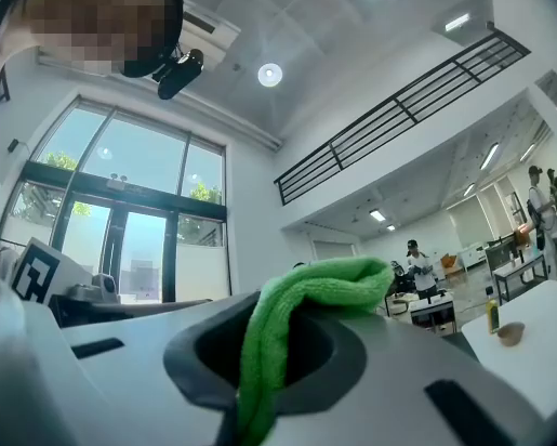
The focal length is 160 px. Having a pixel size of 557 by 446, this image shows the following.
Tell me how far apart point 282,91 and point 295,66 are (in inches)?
27.99

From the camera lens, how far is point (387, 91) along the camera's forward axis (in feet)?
7.222

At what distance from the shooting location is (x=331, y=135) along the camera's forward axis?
9.986 ft

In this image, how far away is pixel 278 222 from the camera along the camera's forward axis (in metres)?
3.536

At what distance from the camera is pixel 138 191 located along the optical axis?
1.954 m

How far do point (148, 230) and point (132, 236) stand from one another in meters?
0.251

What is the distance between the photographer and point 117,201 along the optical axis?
1.688 metres

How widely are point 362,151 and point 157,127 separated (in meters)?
3.999

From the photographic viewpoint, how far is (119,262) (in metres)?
1.530

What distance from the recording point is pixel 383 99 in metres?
2.272

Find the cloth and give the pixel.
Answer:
(273, 322)

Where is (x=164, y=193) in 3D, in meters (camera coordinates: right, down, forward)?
(-1.833, -0.467, 2.259)

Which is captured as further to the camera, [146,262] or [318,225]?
[318,225]

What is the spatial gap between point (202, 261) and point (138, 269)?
37.14 inches

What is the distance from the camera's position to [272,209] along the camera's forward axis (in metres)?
3.552

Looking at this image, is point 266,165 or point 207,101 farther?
point 266,165

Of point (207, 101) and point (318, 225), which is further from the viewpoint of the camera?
point (318, 225)

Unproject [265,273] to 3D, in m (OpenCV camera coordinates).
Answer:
(-0.221, 0.883, 2.789)
